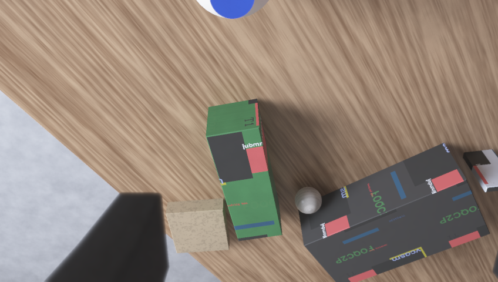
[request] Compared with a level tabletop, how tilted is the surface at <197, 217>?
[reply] 0 deg.
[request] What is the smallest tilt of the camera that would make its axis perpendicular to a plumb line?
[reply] 52 deg.
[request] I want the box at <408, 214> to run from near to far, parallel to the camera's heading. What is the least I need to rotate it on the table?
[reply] 60 deg.
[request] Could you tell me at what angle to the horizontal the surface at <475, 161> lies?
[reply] 90 deg.
